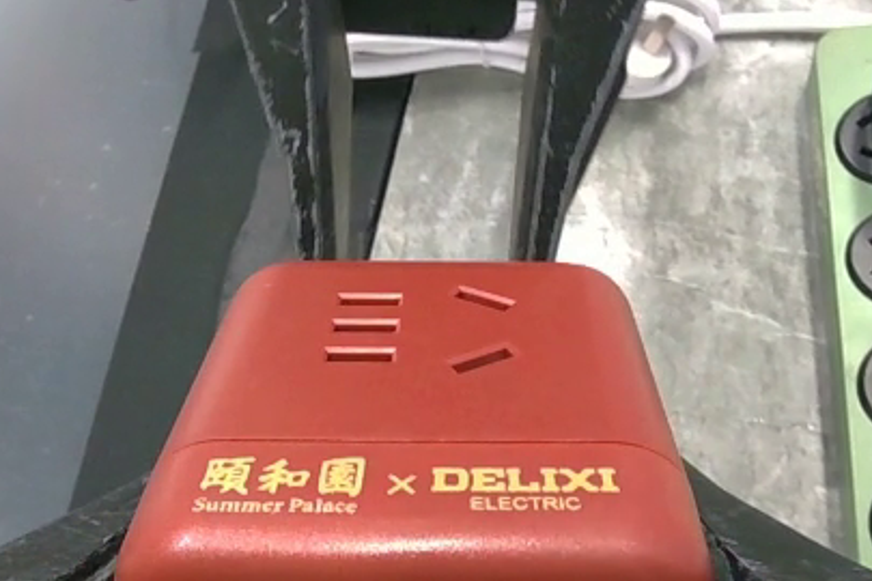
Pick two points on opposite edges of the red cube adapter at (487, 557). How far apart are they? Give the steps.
Actual size: about 5.3 cm
Endpoints: (121, 557), (707, 557)
Size in the image = 707 - 121 = 586 px
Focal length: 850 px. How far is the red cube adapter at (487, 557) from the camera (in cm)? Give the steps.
Distance = focal length * actual size / size in the image = 850 * 5.3 / 586 = 7.7 cm
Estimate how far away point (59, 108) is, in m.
0.467
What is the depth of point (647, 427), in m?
0.089
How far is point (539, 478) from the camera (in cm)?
8.1
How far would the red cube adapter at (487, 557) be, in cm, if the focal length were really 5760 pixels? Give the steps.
Distance = focal length * actual size / size in the image = 5760 * 5.3 / 586 = 52.1 cm
